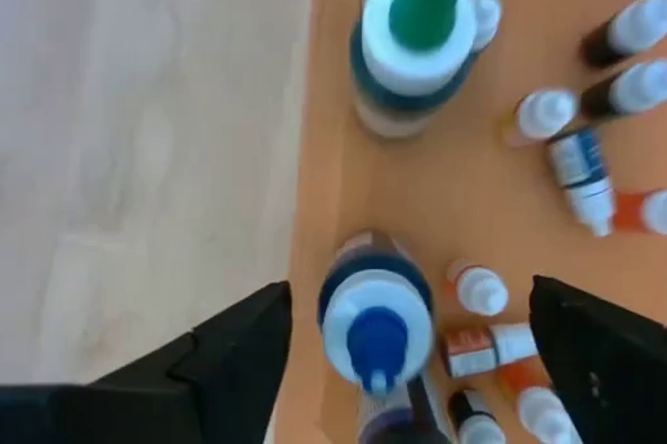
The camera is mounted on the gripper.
By how much should the gripper move forward to bring its tips level with the white cap @ column 547, row 111? Use a full sentence.
The along-axis distance from the fingertips to the white cap @ column 547, row 111 works out to 6.3 centimeters.
hmm, the white cap @ column 547, row 111... left of my hand or right? Use a full sentence.
The side of the gripper that the white cap @ column 547, row 111 is on is the right.
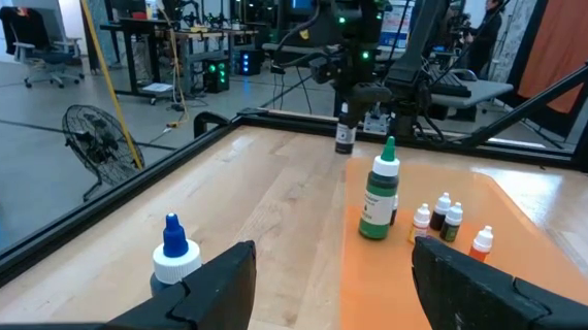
By how much should the gripper move forward to bring its tips level with the blue-capped bottle @ column 177, row 259? Use a full sentence.
The along-axis distance from the fingertips to the blue-capped bottle @ column 177, row 259 works out to 7.1 centimeters.
hmm, the small white bottle @ column 420, row 218... left of my hand or right? Use a full sentence.
The side of the gripper that the small white bottle @ column 420, row 218 is on is the right.
